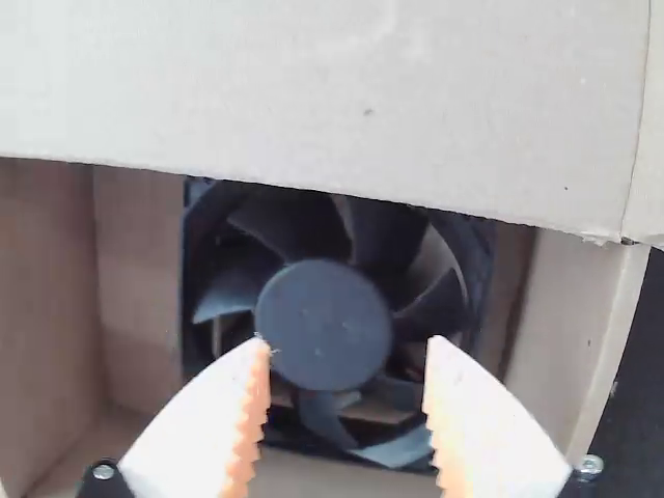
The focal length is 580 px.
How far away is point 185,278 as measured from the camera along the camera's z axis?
0.189 meters

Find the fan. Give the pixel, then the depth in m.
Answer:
[327, 323], 0.172 m

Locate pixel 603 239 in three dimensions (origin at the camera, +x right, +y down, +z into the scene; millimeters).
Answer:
(50, -4, 98)

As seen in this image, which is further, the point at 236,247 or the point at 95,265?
the point at 95,265

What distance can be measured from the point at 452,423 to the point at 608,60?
82 millimetres

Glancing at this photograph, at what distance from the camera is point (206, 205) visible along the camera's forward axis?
0.185 metres

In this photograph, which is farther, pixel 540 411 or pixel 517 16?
pixel 540 411

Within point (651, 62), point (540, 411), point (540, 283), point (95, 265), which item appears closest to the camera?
point (651, 62)

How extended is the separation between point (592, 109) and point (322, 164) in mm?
51

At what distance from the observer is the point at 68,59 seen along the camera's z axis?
0.099 m

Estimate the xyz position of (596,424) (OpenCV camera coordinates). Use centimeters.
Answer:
(5.9, 3.7, 11.4)

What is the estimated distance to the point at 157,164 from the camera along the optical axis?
104 mm

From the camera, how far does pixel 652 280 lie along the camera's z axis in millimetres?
186

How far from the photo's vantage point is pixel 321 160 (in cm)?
10.0

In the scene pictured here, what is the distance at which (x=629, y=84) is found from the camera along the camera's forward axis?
8.8cm

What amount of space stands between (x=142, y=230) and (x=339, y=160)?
0.134 m

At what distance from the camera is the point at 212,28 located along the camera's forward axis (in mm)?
95
